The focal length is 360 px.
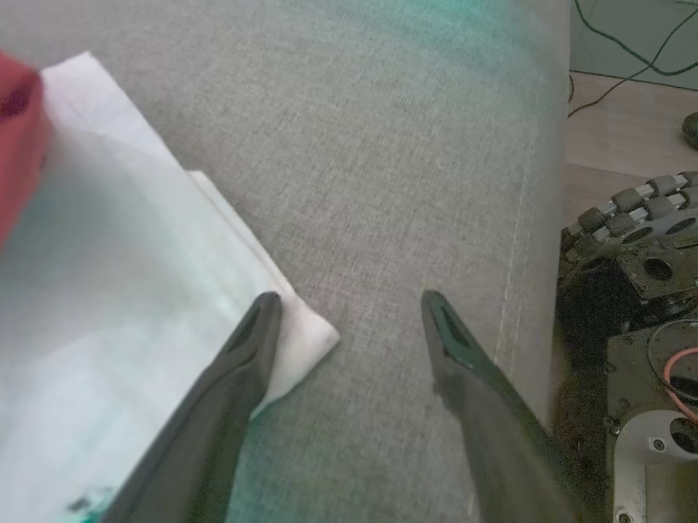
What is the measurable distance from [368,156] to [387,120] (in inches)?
0.76

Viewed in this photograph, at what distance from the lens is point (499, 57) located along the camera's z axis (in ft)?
0.521

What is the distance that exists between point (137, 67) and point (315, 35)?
2.99 inches

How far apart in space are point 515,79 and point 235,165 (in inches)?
4.88

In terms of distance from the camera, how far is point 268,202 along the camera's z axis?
0.110m

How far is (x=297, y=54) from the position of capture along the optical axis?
0.500 feet

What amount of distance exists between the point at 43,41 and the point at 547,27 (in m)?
0.239

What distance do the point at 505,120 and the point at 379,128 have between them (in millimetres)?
51

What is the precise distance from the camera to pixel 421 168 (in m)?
0.127

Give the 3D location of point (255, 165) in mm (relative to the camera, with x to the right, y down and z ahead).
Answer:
(-30, -31, 117)

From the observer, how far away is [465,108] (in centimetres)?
14.2

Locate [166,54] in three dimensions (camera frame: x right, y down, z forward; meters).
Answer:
(-0.077, -0.088, 0.150)

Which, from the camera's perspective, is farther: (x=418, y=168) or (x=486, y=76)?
(x=486, y=76)

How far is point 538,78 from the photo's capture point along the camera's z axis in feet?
0.518

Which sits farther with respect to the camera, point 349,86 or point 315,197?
point 349,86

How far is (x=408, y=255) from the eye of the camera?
110mm

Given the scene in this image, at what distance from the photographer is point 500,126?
0.457 feet

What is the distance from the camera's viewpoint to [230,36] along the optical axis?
156 millimetres

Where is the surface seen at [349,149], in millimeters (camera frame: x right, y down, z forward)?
(0, -40, 129)
